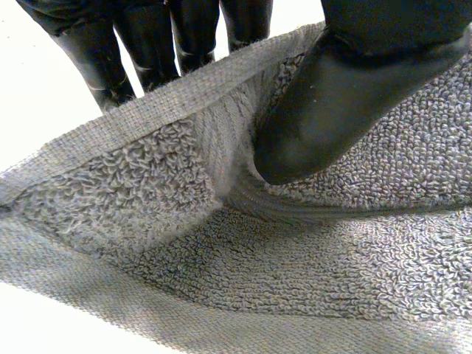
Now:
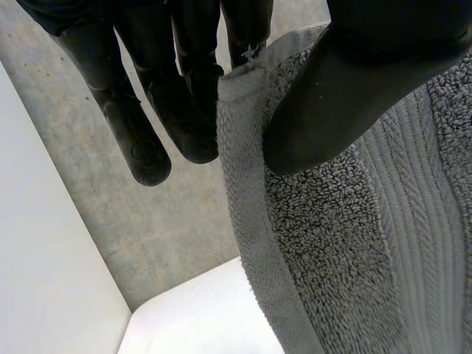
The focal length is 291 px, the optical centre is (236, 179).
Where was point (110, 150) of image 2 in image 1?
out of view
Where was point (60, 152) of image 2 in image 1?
out of view
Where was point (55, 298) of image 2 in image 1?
out of view
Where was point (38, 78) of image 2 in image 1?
out of view
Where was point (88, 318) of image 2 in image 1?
out of view
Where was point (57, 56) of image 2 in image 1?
out of view
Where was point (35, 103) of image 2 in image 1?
out of view
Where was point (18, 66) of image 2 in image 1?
out of view
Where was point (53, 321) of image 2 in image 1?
out of view
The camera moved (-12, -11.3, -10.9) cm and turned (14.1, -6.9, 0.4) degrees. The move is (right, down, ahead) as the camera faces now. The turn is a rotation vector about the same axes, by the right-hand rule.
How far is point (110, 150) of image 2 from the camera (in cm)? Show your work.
In image 1: out of view, so can't triangulate
Depth ≈ 63.2 cm
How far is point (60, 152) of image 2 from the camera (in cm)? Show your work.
In image 1: out of view, so can't triangulate
Depth ≈ 61.7 cm
